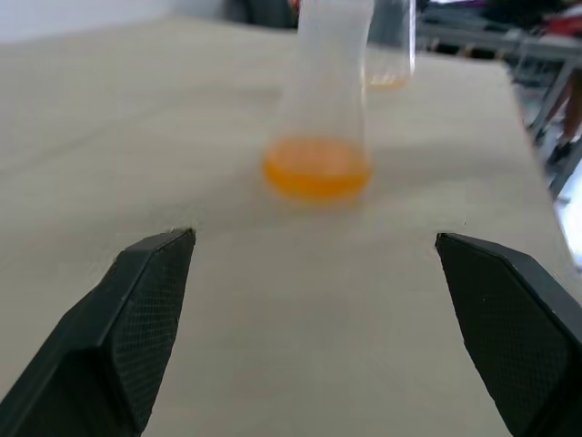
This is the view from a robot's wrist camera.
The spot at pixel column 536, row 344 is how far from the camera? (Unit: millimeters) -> 62
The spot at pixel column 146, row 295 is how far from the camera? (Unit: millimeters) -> 68
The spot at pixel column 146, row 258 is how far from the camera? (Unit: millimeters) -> 72
